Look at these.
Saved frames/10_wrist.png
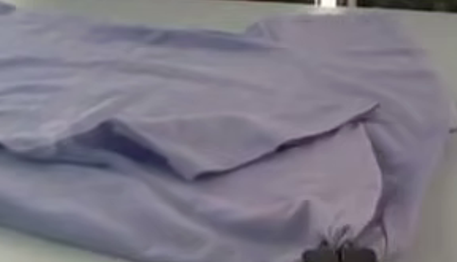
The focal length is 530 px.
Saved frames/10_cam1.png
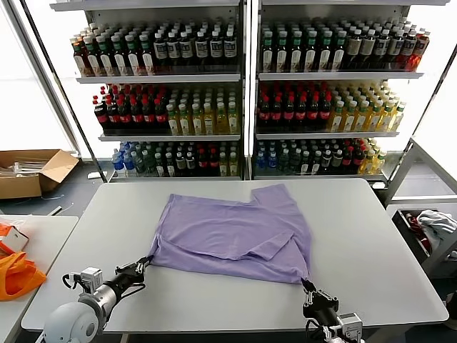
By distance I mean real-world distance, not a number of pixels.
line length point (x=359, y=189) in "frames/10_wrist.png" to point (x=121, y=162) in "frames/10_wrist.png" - 16 centimeters
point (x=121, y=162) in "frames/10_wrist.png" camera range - 37 centimeters
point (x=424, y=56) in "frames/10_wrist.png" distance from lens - 49 centimeters
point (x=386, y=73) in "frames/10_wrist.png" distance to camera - 47 centimeters
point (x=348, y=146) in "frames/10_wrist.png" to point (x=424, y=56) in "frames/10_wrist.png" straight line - 19 centimeters
